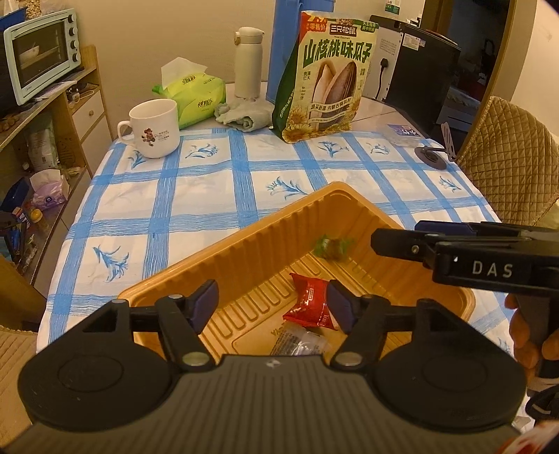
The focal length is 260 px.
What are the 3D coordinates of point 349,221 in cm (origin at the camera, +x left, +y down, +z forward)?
(-8.8, 0.0, 29.3)

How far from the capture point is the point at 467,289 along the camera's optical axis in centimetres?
20.6

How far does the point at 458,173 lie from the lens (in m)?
0.48

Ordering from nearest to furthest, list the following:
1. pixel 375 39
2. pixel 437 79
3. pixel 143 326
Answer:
1. pixel 143 326
2. pixel 375 39
3. pixel 437 79

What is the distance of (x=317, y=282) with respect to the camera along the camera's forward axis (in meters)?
0.25

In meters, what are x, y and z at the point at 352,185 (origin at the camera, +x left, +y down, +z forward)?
(-0.127, -0.057, 0.402)

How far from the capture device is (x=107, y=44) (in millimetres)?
764

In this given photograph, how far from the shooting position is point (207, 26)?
82.4 cm

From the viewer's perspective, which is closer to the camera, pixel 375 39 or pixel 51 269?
pixel 375 39

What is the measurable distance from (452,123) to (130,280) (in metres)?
3.76

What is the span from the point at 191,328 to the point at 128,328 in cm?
2.2

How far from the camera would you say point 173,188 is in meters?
0.36

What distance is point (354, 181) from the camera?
1.340ft

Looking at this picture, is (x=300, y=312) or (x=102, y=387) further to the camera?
(x=300, y=312)

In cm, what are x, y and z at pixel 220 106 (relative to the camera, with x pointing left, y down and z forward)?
(11.1, -24.3, 50.9)

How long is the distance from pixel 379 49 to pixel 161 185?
97.8cm

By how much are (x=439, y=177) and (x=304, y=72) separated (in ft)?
1.14

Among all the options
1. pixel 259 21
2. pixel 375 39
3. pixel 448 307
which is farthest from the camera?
pixel 259 21

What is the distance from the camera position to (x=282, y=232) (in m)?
0.26

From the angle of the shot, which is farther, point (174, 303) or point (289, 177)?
point (289, 177)

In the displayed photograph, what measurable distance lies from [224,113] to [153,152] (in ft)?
0.63

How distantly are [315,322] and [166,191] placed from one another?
10.66 inches

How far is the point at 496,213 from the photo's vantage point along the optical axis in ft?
2.21
